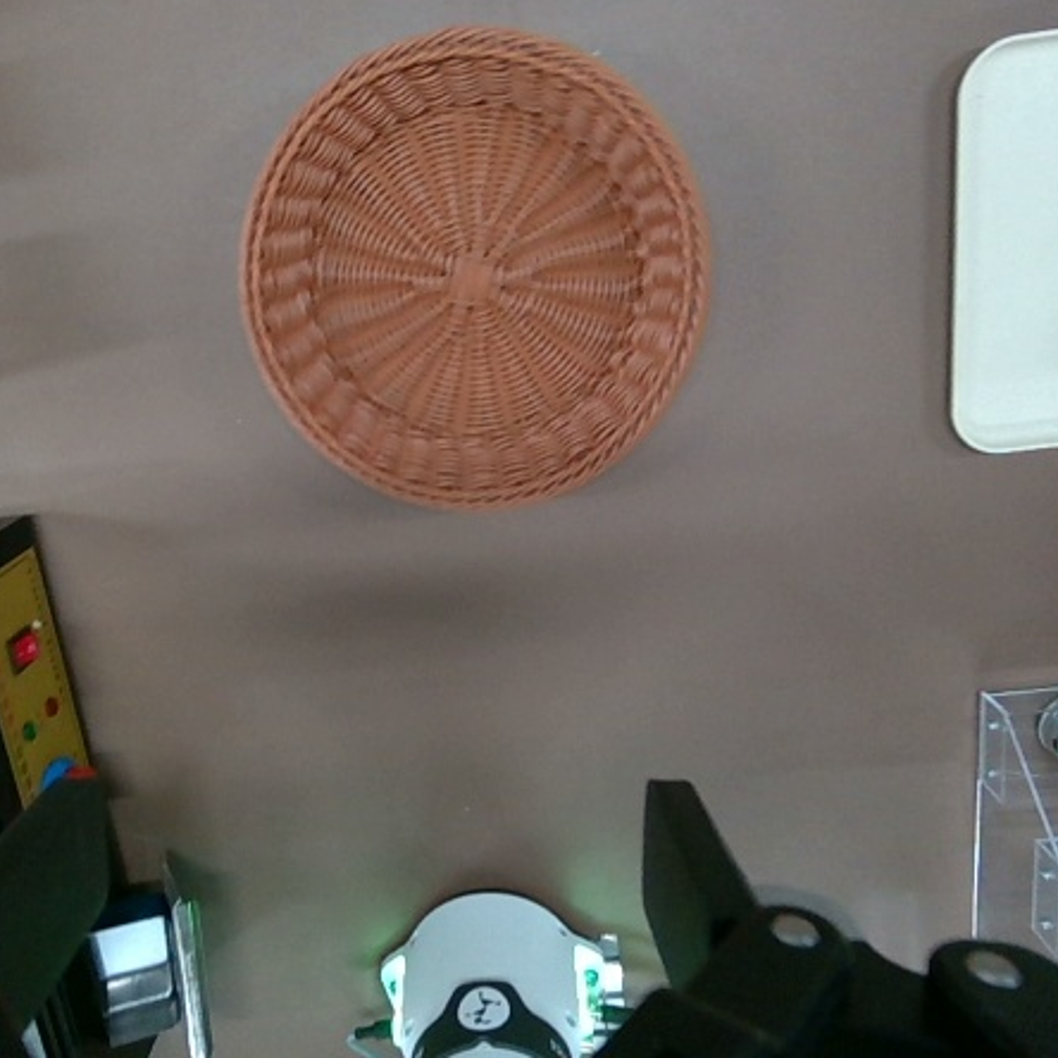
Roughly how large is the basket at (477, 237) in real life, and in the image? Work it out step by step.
Actual size: about 29.1 cm
Opposite edges: (476, 29), (476, 508)
Size in pixels = 508 - 29 = 479 px
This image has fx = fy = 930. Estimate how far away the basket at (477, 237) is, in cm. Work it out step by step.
Distance from the camera = focal length * actual size / size in pixels = 930 * 29.1 / 479 = 56.5 cm
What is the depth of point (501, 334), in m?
0.626
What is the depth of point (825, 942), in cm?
10.2
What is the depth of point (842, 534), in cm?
66.8
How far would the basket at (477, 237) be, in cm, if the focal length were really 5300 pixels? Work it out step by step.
Distance from the camera = focal length * actual size / size in pixels = 5300 * 29.1 / 479 = 322.0 cm
